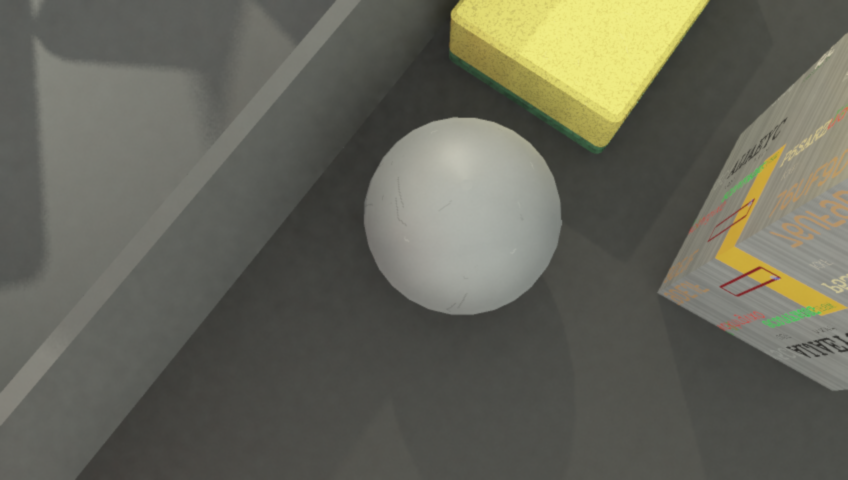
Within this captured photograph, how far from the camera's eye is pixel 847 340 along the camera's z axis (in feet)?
0.725

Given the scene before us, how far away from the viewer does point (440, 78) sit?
0.300m

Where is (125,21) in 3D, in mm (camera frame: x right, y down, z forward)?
(-124, -91, 305)

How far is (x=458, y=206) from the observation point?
218 millimetres

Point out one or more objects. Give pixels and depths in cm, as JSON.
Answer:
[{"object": "ball", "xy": [462, 216], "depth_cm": 21.7}]

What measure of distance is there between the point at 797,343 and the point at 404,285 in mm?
133

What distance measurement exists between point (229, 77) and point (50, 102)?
0.072 metres

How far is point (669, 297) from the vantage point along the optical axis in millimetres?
274

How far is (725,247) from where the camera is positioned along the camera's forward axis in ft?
0.707

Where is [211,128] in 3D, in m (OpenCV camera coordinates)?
(-0.085, -0.044, 0.293)

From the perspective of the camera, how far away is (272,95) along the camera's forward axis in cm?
21.8

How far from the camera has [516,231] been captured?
0.727 ft

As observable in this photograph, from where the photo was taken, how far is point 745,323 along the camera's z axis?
255mm

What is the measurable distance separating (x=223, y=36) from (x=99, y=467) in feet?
0.569

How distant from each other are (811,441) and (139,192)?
0.875ft

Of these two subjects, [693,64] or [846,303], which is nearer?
[846,303]

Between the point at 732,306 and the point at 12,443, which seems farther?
the point at 732,306

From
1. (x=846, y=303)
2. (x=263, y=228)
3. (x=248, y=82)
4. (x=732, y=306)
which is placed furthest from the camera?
(x=248, y=82)
